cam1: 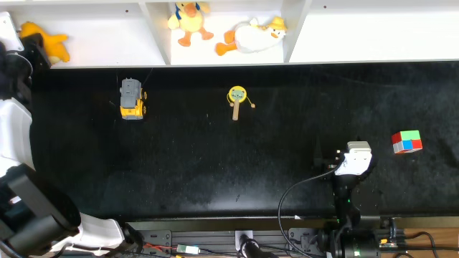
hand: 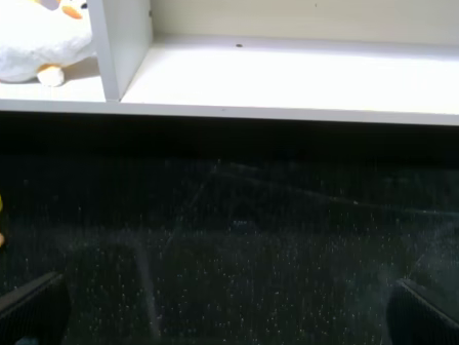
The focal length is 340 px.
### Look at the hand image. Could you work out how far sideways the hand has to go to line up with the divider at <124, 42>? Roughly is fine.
0.10 metres left.

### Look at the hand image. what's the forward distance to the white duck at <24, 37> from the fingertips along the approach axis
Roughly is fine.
0.23 metres.

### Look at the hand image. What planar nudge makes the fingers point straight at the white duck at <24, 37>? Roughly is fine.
0.18 metres left, 0.05 metres up.

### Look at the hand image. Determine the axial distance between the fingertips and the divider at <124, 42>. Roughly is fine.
0.25 metres.

